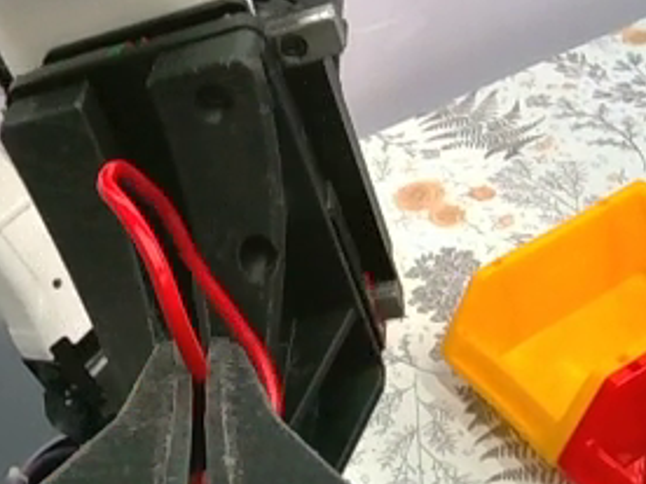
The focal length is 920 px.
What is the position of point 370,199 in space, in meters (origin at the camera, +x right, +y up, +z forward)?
(0.011, 0.010, 0.232)

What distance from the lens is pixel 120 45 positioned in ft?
0.64

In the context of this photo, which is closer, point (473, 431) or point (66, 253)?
point (66, 253)

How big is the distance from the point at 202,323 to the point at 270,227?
0.086 feet

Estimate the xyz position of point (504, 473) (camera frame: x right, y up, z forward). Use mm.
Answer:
(113, -147, 599)

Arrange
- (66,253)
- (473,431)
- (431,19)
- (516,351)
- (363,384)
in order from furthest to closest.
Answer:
(431,19) → (516,351) → (473,431) → (363,384) → (66,253)

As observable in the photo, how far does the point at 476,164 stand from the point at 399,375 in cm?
25.5

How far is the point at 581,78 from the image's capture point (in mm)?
920

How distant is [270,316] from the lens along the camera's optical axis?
190 mm

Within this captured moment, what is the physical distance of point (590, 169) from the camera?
0.81 m

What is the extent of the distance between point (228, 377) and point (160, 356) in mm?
15

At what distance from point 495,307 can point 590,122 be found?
29.6cm

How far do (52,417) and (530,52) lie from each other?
26.10 inches

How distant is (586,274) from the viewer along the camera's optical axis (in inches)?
26.47

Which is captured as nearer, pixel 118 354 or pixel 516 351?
pixel 118 354

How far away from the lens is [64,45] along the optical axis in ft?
0.64

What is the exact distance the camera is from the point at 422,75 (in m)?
0.98

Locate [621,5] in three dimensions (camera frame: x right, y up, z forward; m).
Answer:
(0.318, 0.254, 1.032)

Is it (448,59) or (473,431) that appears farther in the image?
(448,59)

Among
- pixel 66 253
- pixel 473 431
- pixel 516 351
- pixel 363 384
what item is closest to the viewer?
pixel 66 253

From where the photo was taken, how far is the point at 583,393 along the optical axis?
55.0 cm

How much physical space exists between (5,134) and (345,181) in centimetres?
8.3

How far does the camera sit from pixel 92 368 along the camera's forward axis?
0.56m
